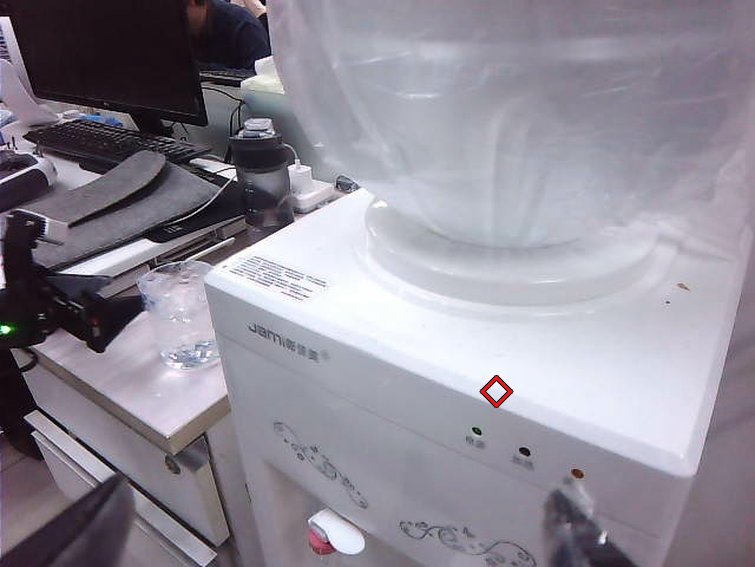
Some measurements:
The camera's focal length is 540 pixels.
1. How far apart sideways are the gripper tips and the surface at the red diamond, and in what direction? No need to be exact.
About 2 inches right.
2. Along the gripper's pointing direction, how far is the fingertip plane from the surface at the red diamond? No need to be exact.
About 5 inches along the axis.
